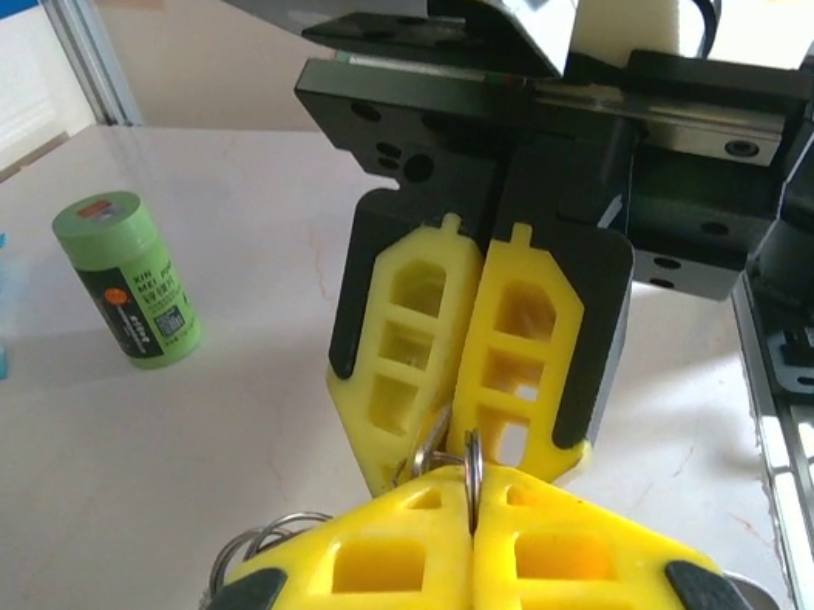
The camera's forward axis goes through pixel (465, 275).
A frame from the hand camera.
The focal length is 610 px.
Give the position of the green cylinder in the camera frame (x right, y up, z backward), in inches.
(-7.9, 0.8, -13.4)

